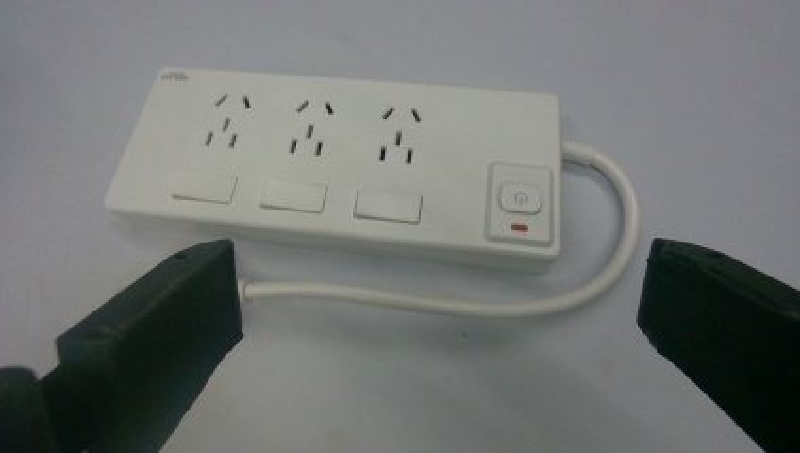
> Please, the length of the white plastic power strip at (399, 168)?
Along its longest axis, the white plastic power strip at (399, 168) measures 20.8 cm.
